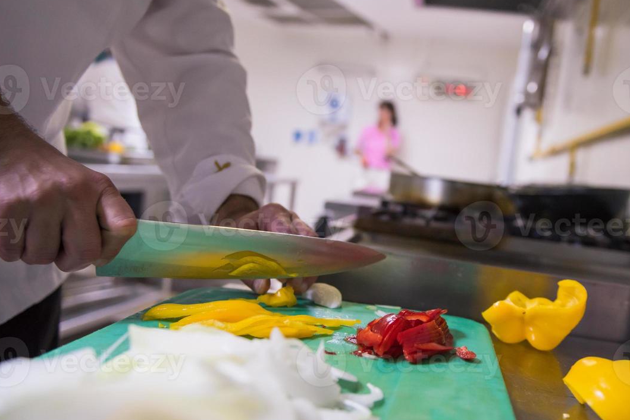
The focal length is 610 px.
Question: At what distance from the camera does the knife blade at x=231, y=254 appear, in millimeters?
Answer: The camera sees the knife blade at x=231, y=254 at a depth of 469 mm.

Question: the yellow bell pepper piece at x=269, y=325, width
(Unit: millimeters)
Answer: For the yellow bell pepper piece at x=269, y=325, the width is 17 mm.

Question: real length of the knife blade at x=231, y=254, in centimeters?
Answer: Tip to tip, the knife blade at x=231, y=254 measures about 22 cm.

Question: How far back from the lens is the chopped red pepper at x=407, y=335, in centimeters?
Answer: The chopped red pepper at x=407, y=335 appears at a camera distance of 41 cm.

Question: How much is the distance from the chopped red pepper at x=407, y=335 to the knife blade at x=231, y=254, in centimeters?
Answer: The chopped red pepper at x=407, y=335 and the knife blade at x=231, y=254 are 15 cm apart.

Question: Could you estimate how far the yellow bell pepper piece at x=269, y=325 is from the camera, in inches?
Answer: The depth of the yellow bell pepper piece at x=269, y=325 is 17 in.

